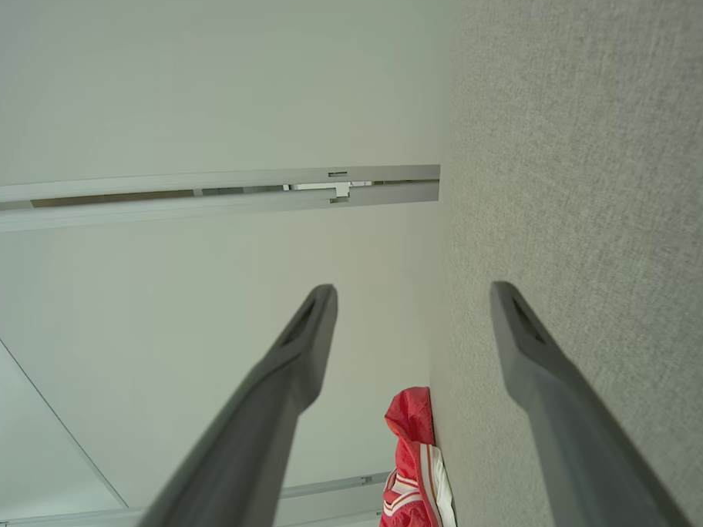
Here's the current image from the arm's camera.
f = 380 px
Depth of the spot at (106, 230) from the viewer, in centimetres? 78.8 centimetres.
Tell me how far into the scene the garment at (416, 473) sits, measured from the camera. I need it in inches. 19.1 inches.
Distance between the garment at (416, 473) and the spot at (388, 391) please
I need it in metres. 0.576 metres.
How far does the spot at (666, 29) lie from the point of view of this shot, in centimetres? 10.9 centimetres.
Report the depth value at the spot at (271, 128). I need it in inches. 27.5 inches.
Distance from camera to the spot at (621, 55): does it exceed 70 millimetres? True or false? True.
